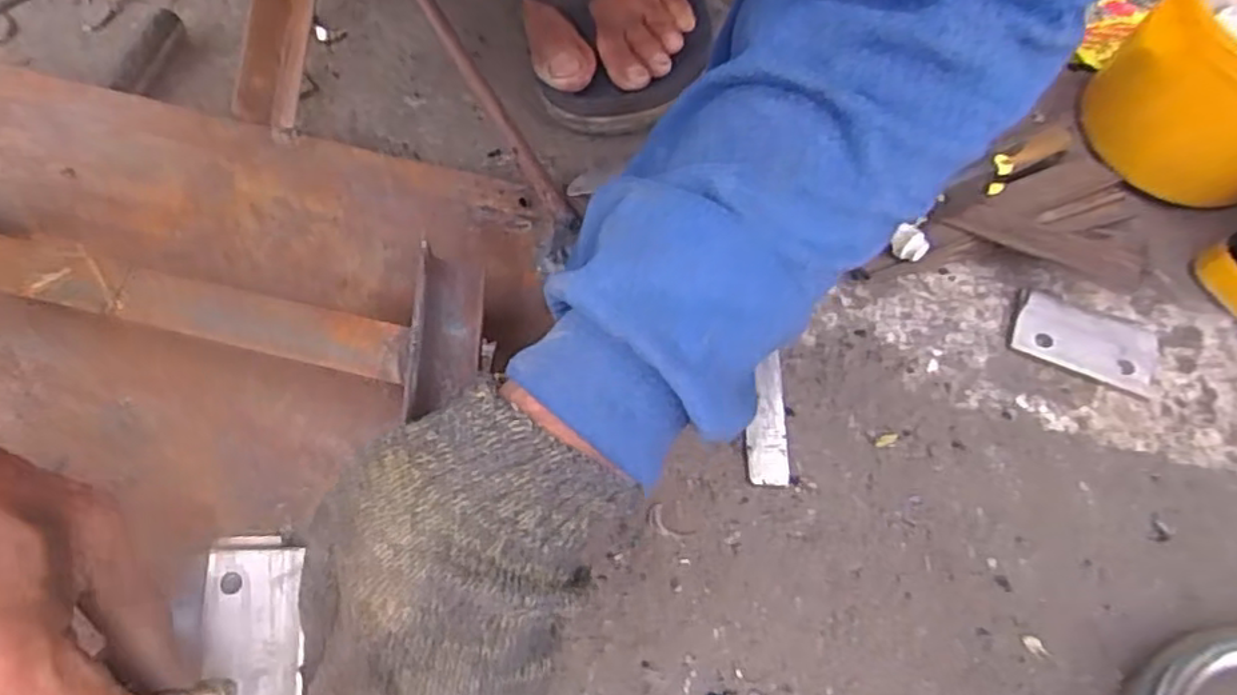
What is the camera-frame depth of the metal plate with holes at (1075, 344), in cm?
39.9
